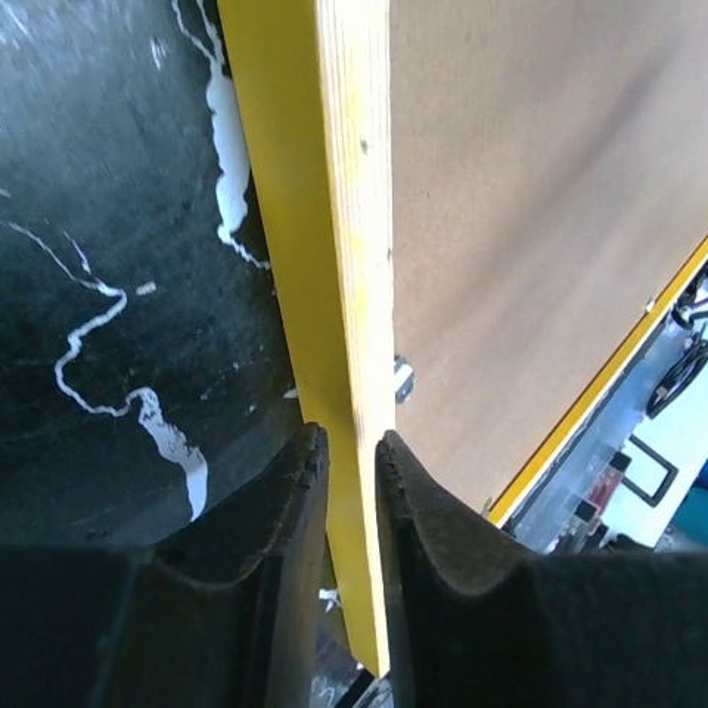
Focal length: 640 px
How far does the brown backing board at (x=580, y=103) sit to either side of the jaws? Answer in millimetres. Answer: 70 millimeters to the right.
Please estimate how far the brown backing board lies ahead of the gripper tips along its pointing axis. Answer in millimetres. Answer: Around 101 millimeters to go.
